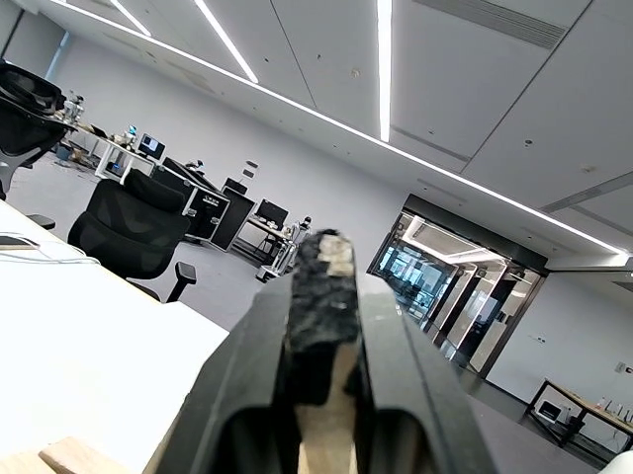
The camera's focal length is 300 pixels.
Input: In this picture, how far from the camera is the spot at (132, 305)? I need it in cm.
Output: 66.4 cm
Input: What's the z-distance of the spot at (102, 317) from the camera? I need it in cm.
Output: 57.5 cm
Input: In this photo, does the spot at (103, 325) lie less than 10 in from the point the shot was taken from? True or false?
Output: false
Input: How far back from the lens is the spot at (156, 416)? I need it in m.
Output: 0.425 m
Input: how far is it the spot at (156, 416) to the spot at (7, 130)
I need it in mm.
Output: 1601 mm
